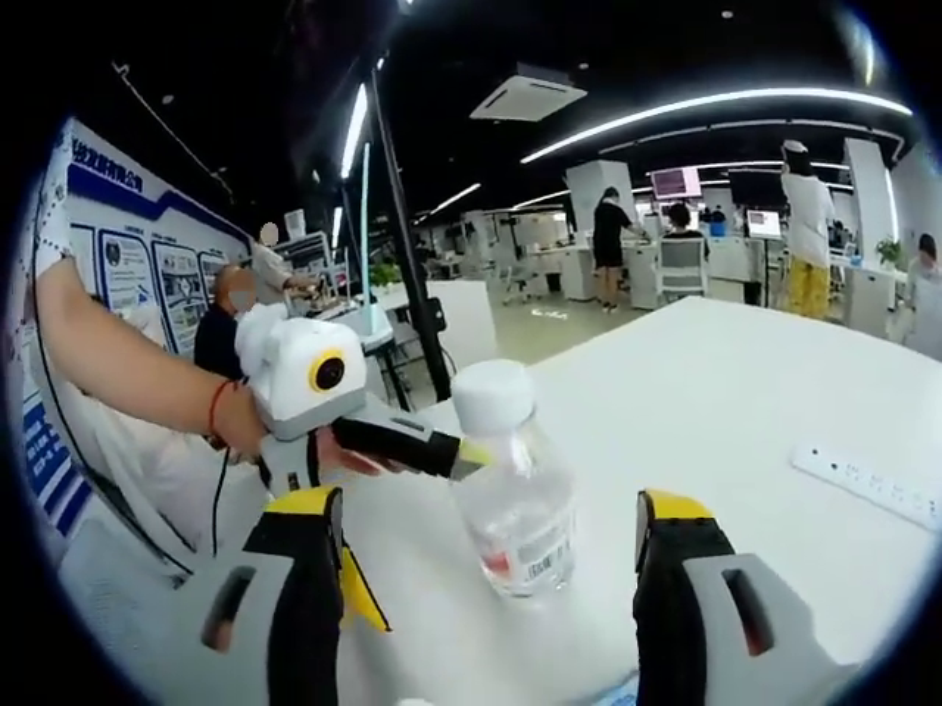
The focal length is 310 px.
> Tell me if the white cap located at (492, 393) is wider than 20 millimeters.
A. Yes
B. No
A
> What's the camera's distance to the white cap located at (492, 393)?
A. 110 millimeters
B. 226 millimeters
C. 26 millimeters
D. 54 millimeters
A
